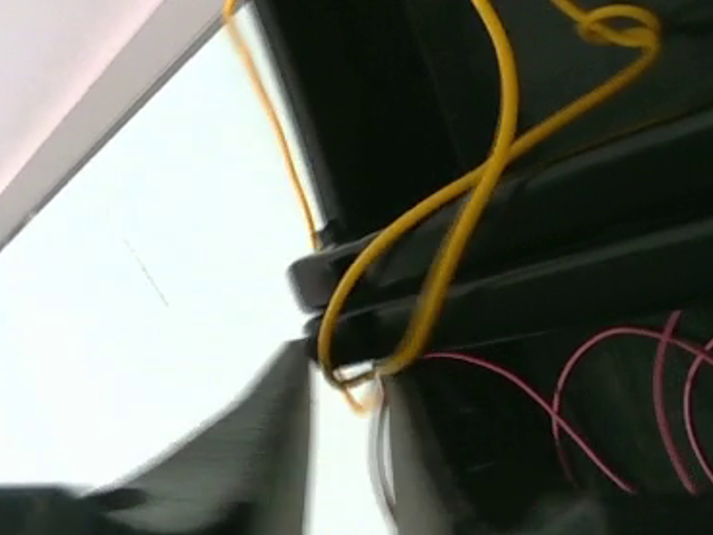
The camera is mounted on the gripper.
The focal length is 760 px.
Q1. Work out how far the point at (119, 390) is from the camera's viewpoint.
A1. ~14.8 in

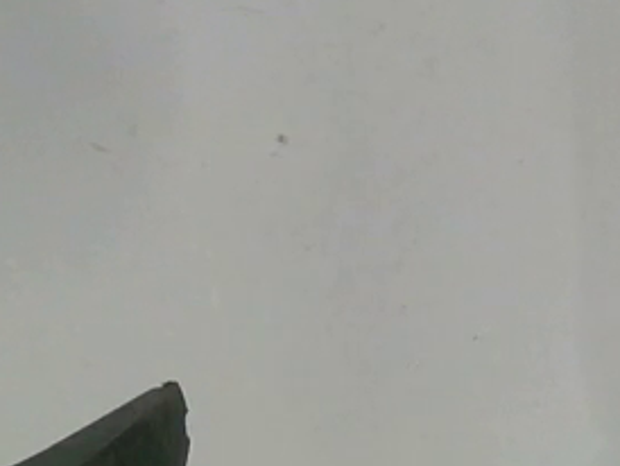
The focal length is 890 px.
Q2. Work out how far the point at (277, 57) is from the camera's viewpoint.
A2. ~13.6 in

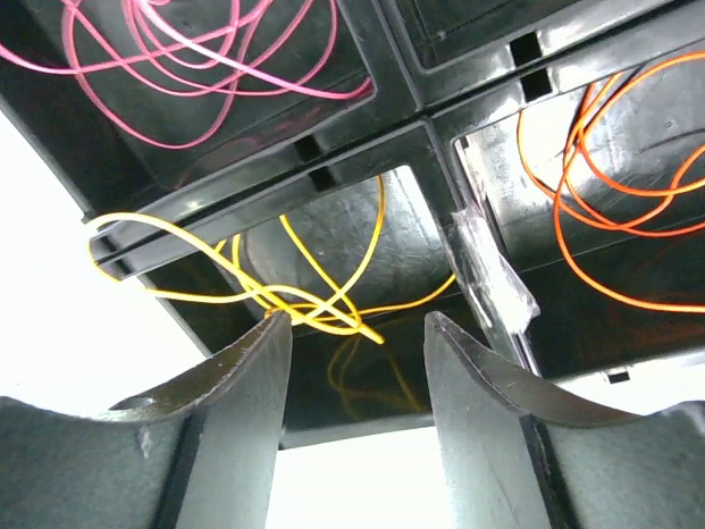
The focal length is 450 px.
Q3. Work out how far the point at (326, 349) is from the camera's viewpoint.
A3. ~9.5 in

